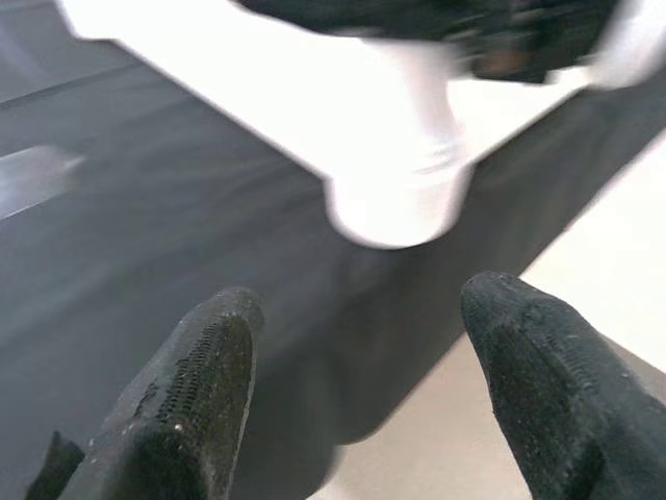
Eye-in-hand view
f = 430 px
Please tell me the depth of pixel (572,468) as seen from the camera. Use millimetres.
Around 61mm.
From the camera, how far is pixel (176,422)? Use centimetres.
Around 6.1cm.
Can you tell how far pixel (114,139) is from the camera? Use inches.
Around 9.6in.
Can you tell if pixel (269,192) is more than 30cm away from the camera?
No.
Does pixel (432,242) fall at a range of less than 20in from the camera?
Yes.
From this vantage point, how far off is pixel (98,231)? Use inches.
Around 7.6in.
